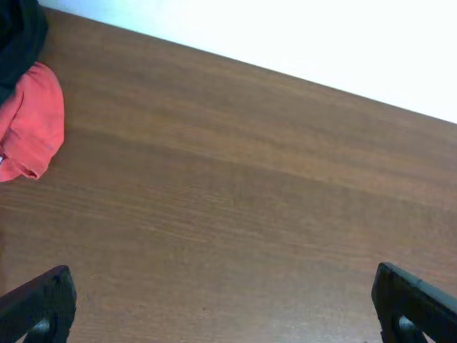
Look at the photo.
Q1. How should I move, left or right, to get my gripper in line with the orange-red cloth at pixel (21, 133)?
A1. Left, judging by the image.

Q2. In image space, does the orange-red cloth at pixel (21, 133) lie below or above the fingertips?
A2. The orange-red cloth at pixel (21, 133) appears above the fingertips in the 2D image.

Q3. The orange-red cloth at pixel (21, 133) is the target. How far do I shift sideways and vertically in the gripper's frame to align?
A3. Go 21.0 cm to the left and 3.1 cm down.

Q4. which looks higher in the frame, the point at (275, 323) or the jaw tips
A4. In the frame, the jaw tips appear higher than the point at (275, 323).

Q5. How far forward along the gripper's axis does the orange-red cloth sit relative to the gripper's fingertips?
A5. 22.7 cm in the pointing direction.

